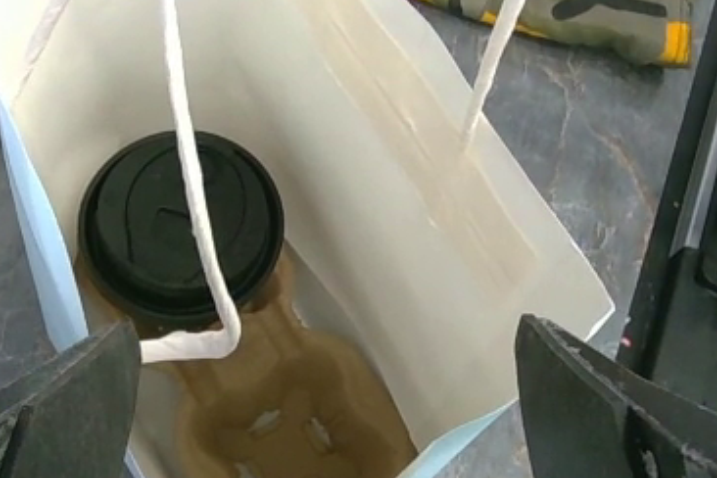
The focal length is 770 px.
Measured from the fingertips, the black lid at <138, 245> is 18.2 cm away.
